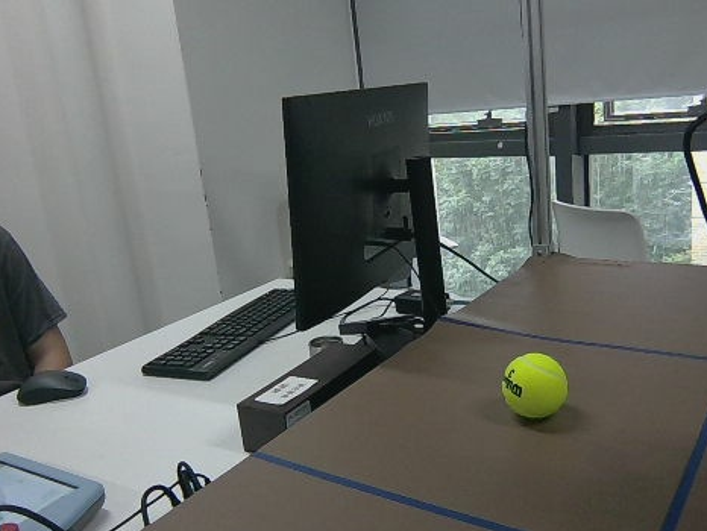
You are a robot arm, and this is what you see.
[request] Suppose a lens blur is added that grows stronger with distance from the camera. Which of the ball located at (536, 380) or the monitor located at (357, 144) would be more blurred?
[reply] the monitor
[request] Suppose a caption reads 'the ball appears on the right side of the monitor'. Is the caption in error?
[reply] no
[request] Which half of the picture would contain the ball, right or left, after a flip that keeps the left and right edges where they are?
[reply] right
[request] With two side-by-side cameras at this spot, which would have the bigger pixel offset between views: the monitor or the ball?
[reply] the ball
